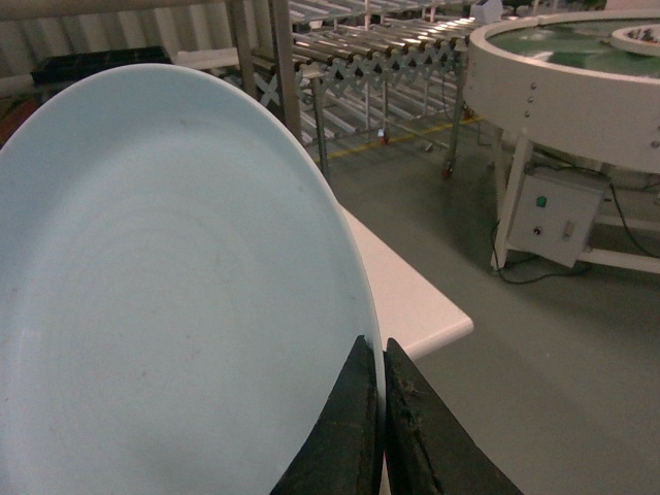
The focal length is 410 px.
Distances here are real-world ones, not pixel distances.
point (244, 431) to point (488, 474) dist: 7.5 centimetres
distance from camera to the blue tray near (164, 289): 13.6 centimetres
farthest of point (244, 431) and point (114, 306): point (114, 306)
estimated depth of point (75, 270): 15.3 centimetres
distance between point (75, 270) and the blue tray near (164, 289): 4.4 centimetres
